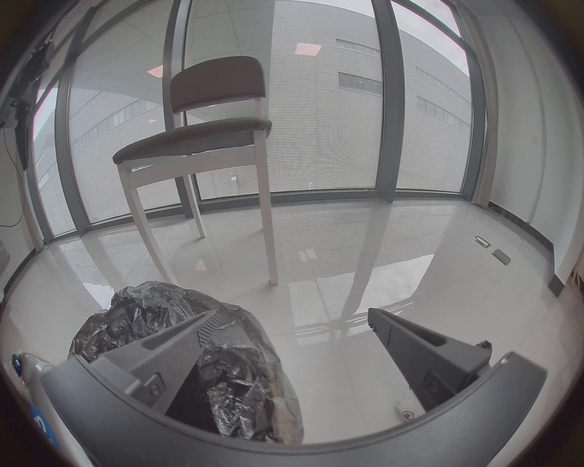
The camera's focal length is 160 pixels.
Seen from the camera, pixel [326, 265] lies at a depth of 554 mm.
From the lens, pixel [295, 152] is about 1019 mm away.
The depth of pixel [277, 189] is 1128 mm.
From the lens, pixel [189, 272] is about 525 mm away.
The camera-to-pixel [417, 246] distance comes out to 619 mm.
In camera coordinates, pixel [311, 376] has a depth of 252 mm.
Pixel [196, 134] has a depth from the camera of 240 mm.
